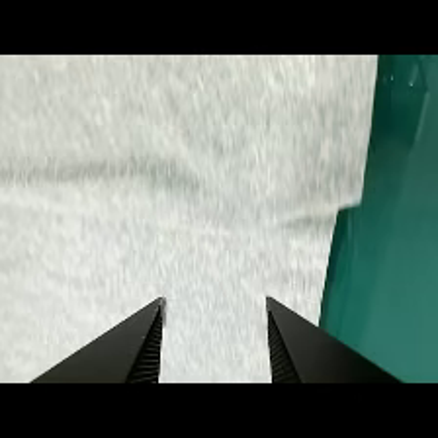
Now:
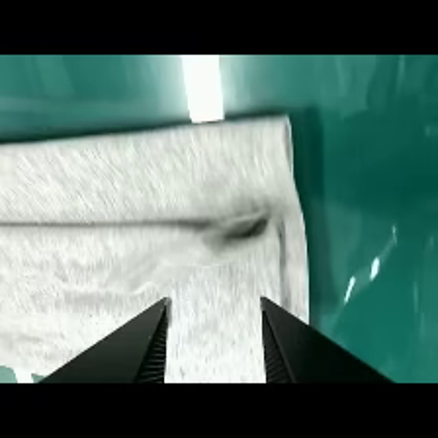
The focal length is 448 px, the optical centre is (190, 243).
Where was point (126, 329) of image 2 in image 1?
on the gripper
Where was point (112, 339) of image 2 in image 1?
on the gripper
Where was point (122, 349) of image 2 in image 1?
on the gripper
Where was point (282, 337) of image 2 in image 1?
on the gripper
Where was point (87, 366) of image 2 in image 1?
on the gripper
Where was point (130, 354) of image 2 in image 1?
on the gripper
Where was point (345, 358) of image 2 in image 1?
on the gripper
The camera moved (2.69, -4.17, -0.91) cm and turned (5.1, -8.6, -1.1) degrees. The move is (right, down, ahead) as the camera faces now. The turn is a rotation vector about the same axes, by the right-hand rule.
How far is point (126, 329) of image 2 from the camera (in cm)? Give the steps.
In image 1: it moves with the camera, so can't triangulate
Estimated depth ≈ 13.5 cm
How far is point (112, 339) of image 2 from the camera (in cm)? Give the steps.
In image 1: it moves with the camera, so can't triangulate
Estimated depth ≈ 12.8 cm
